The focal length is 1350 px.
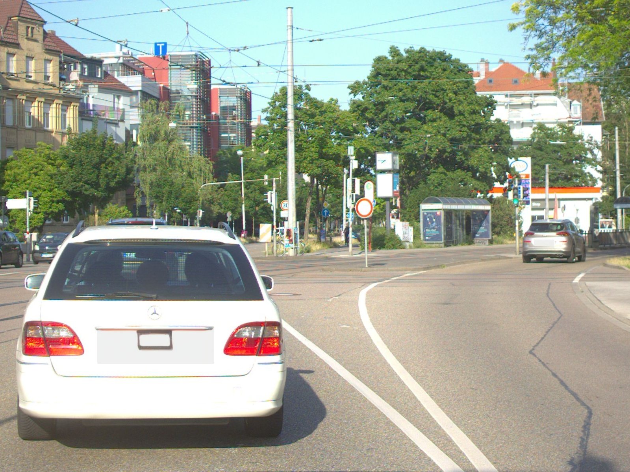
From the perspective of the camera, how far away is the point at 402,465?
28.3 ft

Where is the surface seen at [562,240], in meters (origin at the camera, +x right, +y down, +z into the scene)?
(8.94, 0.17, 48.66)

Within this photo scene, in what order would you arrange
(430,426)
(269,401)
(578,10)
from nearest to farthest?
(269,401)
(430,426)
(578,10)

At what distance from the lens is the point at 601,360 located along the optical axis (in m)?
15.1

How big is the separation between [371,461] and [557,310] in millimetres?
14393

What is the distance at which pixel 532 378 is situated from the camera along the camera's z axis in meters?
13.4

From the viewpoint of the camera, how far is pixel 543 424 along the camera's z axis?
10.4 metres

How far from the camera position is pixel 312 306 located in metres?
23.7

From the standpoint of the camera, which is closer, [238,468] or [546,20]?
[238,468]

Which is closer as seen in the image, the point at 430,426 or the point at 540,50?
the point at 430,426

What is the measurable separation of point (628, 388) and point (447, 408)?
229 cm

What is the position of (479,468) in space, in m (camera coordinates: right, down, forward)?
(1.03, 1.45, 8.48)

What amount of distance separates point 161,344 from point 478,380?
18.5ft

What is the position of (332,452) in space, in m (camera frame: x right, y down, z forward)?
(0.12, 1.45, 9.05)

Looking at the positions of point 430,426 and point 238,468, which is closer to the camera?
point 238,468

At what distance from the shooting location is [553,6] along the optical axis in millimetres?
46919

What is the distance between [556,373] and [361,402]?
3.04 metres

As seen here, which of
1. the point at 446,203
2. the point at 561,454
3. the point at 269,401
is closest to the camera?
the point at 269,401

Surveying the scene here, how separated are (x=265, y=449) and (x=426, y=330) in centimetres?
1031

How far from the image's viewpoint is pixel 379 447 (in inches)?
366

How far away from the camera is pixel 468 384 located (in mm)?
12814

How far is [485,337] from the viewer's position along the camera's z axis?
1801 cm

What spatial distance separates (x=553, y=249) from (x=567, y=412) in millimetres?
38424
